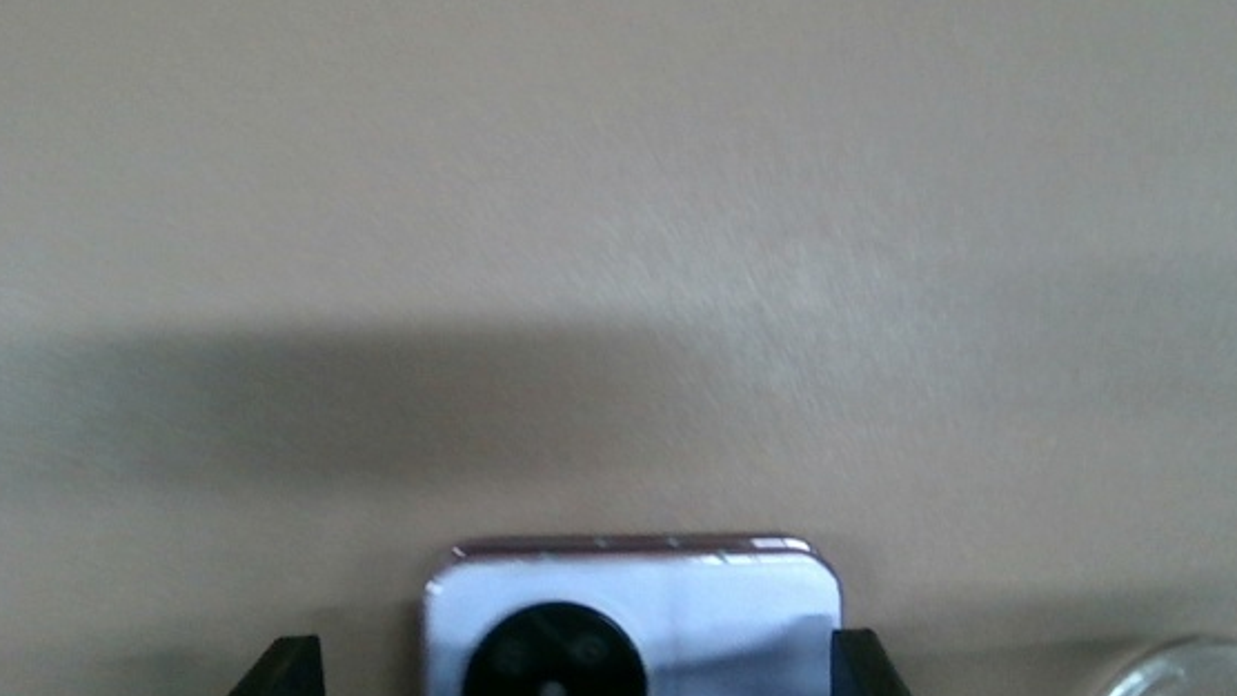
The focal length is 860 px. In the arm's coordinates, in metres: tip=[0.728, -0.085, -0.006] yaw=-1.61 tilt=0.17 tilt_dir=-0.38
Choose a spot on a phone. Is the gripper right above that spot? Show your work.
Phone: at (581, 690)
Spot straight below the gripper: (578, 648)
Error right in the image ~ 0.000 m
Error up in the image ~ -0.006 m
Image right, in the arm's axes = (cos(yaw), sin(yaw)) = (cos(-1.61), sin(-1.61)) = (-0.039, -0.999)
Image up, in the arm's axes = (-sin(yaw), cos(yaw)) = (0.999, -0.039)
Move = error right * image right + error up * image up = 0.000 * (-0.039, -0.999) + (-0.006) * (0.999, -0.039) = (-0.006, 0.000) m
Goal = tip + move = (0.728, -0.085) + (-0.006, 0.000) = (0.722, -0.085) m
Distance to move = sqrt((-0.006)**2 + 0.000**2) = 0.006 m
Lined up (within 0.02 m)? 0.006 < 0.02, so yes
